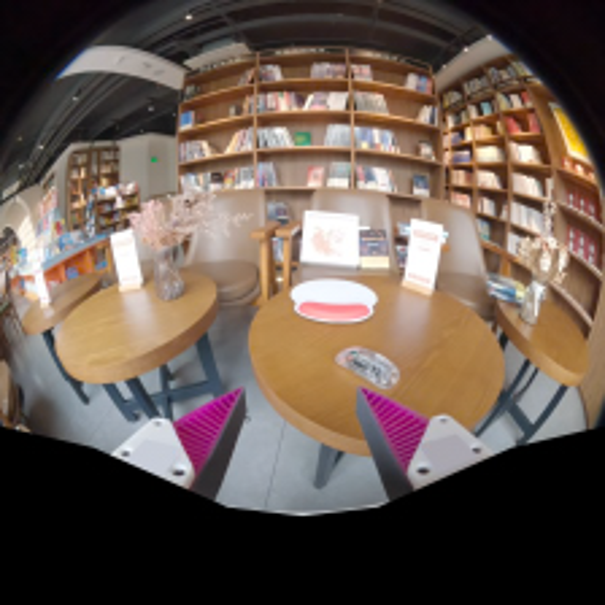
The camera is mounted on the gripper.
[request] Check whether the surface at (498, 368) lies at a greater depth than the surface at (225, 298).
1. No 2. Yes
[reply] 1. No
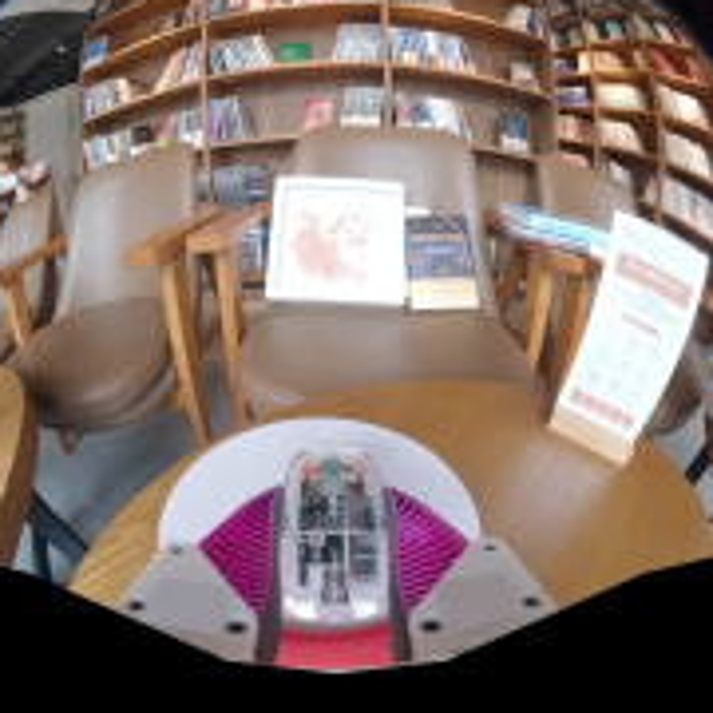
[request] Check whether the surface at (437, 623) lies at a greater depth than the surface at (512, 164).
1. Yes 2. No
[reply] 2. No
